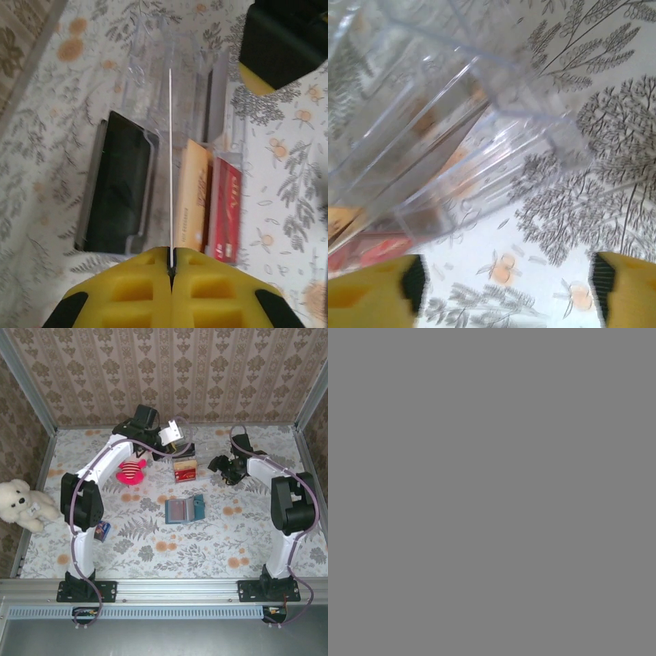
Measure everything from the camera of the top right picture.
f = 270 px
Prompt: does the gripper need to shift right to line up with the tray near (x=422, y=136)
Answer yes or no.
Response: No

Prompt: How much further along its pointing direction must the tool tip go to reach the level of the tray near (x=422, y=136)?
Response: 8.9 cm

